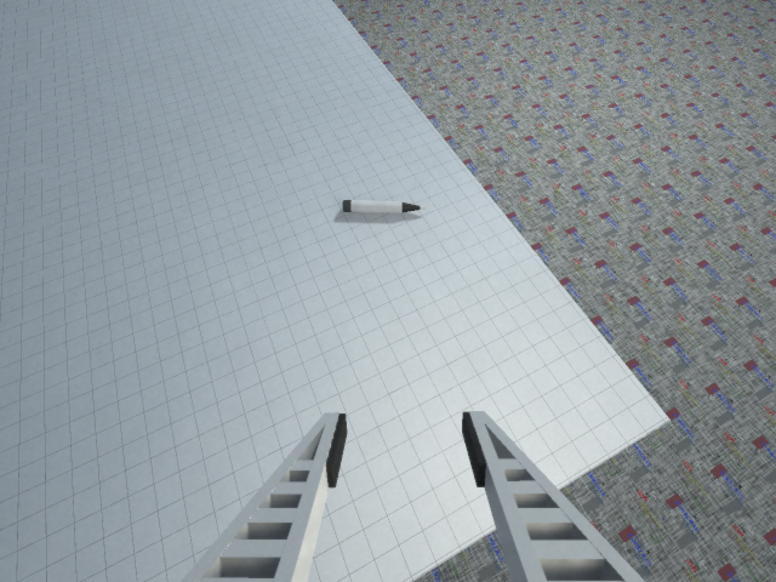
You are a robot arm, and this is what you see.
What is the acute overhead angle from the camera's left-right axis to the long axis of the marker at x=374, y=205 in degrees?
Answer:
~3°
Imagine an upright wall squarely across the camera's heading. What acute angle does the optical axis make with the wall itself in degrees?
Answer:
~25°
